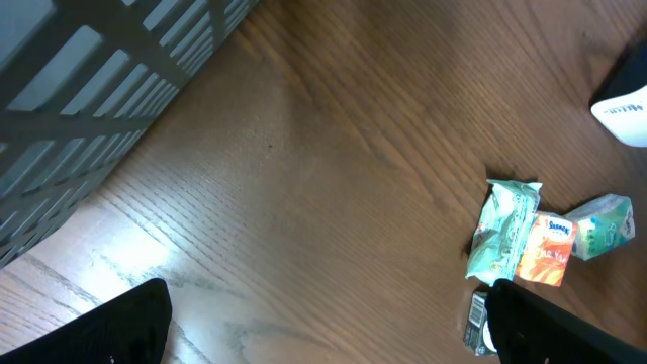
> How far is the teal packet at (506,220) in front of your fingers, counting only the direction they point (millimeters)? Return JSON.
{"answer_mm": 210}
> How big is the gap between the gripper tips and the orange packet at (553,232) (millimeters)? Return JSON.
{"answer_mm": 353}
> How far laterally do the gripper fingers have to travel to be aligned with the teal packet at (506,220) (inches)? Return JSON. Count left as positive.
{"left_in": -7.3}
